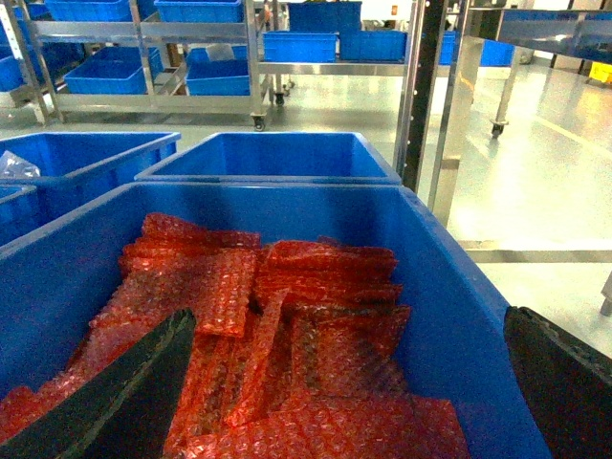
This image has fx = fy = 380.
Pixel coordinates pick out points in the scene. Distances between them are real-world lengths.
Point [407, 301] lies at a distance from point [382, 330] of about 3.8cm.
The picture puts point [456, 128] at a depth of 70.9cm.
Along the camera's viewing axis, point [26, 163] is 73.2cm out.
The distance of point [456, 128] from point [26, 163] is about 81.8cm.
